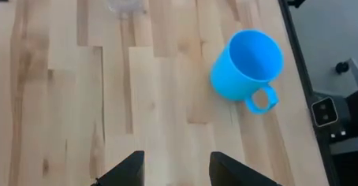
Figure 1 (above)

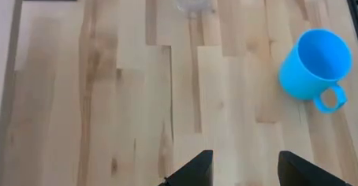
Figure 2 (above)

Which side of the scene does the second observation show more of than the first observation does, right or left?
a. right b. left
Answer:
b
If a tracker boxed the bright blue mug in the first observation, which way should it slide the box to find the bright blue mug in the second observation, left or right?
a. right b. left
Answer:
a
